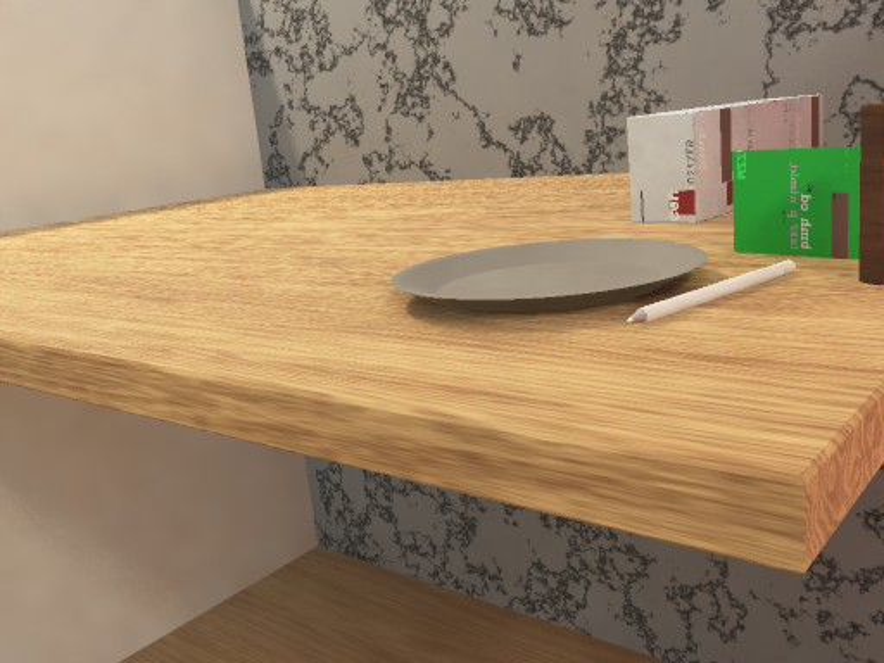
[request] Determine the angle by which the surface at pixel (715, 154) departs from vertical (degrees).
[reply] 0
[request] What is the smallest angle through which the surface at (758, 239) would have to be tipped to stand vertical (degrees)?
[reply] 0
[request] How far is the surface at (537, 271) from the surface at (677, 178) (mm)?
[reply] 224
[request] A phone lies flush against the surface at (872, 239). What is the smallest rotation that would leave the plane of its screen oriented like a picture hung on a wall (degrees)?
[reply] 0
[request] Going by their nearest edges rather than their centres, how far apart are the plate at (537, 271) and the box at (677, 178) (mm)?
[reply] 157
